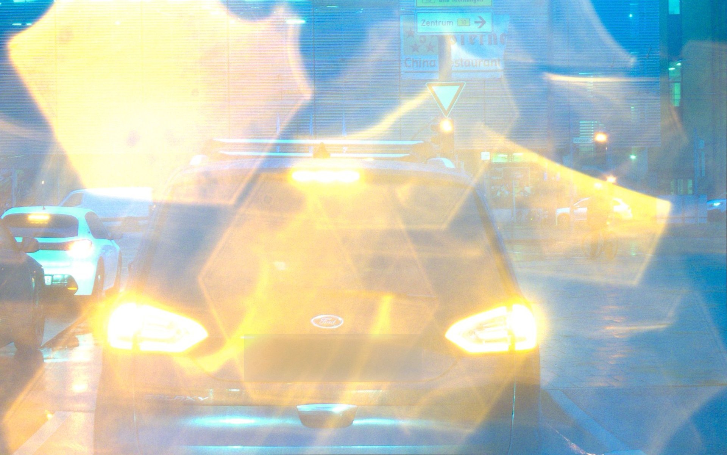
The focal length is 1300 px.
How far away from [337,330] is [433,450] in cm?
55

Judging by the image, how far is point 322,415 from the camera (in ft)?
15.4

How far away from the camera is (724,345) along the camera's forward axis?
12734 millimetres

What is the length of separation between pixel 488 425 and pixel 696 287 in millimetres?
15780

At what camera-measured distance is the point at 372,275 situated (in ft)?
15.5

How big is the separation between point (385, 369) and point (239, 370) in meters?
0.53

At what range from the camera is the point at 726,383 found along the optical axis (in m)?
10.3

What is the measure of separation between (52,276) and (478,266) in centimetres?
1389

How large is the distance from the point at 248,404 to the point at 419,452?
642 millimetres

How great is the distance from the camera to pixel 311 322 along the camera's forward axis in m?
4.71

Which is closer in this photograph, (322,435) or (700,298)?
(322,435)

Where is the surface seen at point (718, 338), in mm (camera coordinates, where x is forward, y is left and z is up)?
(13058, -3599, -1156)

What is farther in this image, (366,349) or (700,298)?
(700,298)

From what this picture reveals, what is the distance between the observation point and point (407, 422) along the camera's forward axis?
183 inches

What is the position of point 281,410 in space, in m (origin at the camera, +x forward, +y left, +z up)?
(4.69, 0.29, -0.67)

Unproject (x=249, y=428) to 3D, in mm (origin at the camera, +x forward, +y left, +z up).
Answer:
(4655, 401, -732)

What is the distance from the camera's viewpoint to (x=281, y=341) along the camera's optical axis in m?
4.72

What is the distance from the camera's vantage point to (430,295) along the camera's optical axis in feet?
15.4

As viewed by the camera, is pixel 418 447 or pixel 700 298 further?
pixel 700 298

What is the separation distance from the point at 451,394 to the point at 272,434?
67 cm

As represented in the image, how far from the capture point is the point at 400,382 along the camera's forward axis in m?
4.74
